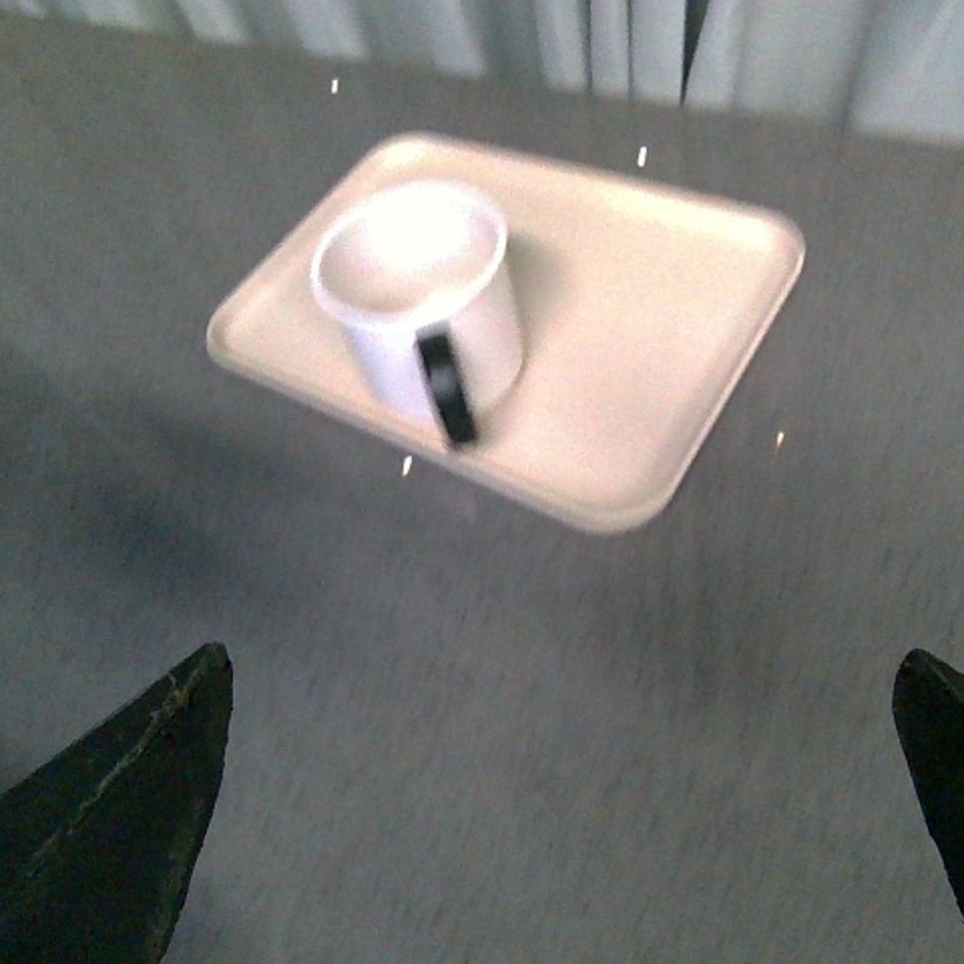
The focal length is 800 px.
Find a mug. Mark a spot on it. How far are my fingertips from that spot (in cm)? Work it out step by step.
Where the fingertips would meet: pixel (561, 671), depth ≈ 10.0 cm
Mug: pixel (410, 272), depth ≈ 42.5 cm
Forward = object depth − fingertip depth = 42.5 − 10.0 = 32.5 cm
Right of the fingertips ≈ -5.5 cm
Down from the fingertips ≈ -13.9 cm
Distance = √(forward² + right² + down²) = √(32.5² + (-5.5)² + (-13.9)²) = 35.8 cm
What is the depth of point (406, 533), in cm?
39.5
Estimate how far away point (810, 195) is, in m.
0.481
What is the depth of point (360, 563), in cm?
39.1
